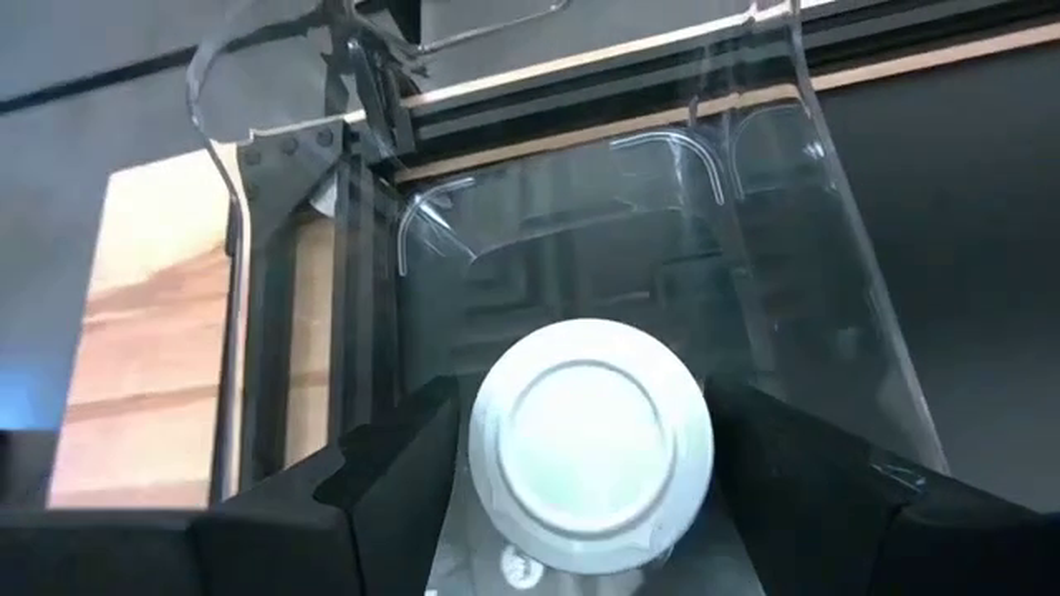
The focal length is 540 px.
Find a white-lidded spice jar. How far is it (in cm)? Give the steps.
Pixel: (592, 439)
Edges: (470, 456), (712, 436)
Apparent size = sqrt((712 - 470)^2 + (456 - 436)^2) = 243 px
Physical size: about 3.9 cm
Distance = focal length * physical size / apparent size = 540 * 3.9 / 243 = 8.7 cm
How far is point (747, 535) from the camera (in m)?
0.09
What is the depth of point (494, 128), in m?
0.25
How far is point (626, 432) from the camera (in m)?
0.09
